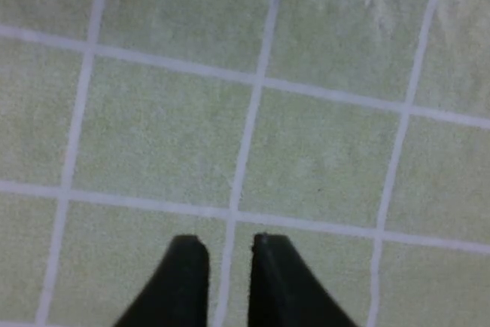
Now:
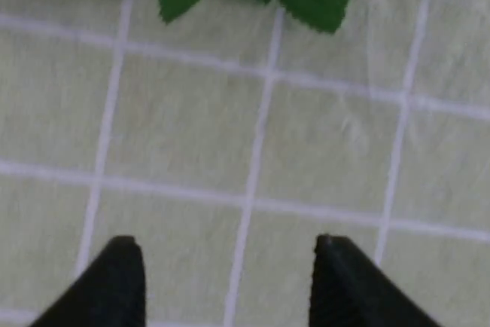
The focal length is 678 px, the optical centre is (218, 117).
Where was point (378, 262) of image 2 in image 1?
[396, 156]
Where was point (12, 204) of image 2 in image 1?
out of view
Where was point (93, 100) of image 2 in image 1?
out of view
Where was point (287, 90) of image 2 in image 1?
out of view
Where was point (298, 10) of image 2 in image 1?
out of view
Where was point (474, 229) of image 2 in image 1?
out of view
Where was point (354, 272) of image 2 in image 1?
on the gripper
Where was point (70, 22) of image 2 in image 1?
out of view
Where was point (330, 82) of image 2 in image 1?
out of view
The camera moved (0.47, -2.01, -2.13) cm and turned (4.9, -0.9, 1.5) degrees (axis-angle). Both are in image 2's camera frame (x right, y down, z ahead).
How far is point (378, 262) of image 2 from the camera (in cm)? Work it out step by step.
Same point in image 1: (396, 156)
Lens distortion: small
Corrected for the turn = (396, 156) rotated by (-4.9, 0.9, -1.5) degrees = (411, 210)
Shift in y = 210 - 262 = -52 px
Pixels from centre = 210 - 117 = 93 px
Depth = (focal length * move down - pixels from centre * move ahead) / shift = (678 * (-2.01) - 93 * (-2.13)) / (-52) = (-1362.78 - (-198.09)) / (-52) = -1164.69 / (-52) = 22.4 cm
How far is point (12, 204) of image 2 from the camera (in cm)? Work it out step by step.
Same point in image 1: out of view, so can't triangulate
Depth by eye ≈ 19.4 cm
